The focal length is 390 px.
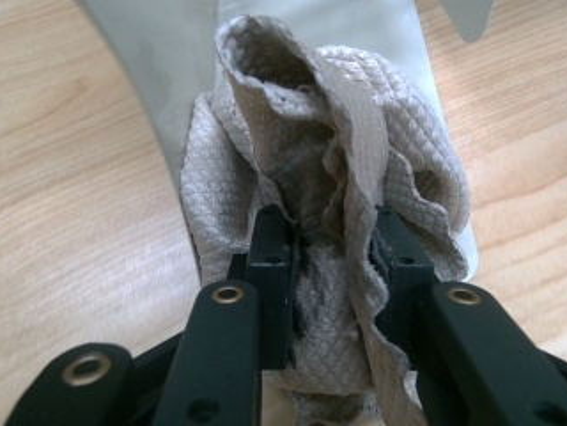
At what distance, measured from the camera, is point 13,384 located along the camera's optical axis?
0.11 meters

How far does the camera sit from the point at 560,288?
11.5 cm

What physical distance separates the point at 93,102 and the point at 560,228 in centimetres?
17.2

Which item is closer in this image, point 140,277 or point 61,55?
point 140,277

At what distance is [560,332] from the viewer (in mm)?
110

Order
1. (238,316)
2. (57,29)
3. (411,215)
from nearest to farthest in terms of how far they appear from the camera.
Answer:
(238,316), (411,215), (57,29)

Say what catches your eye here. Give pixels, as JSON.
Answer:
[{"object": "crumpled grey quilted cloth", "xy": [326, 178]}]

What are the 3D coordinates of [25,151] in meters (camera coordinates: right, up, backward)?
(-0.093, 0.022, -0.139)

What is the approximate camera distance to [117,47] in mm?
160

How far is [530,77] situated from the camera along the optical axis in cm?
14.9

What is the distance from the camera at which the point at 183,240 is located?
11.5 cm

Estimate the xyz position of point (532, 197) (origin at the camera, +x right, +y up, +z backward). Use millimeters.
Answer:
(84, 5, -128)

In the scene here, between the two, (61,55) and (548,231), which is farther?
(61,55)

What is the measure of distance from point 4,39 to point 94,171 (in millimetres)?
82

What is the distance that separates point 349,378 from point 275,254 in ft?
0.10

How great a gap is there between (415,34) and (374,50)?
0.79 inches

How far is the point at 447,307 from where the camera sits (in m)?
0.07

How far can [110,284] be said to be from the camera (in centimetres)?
11.9
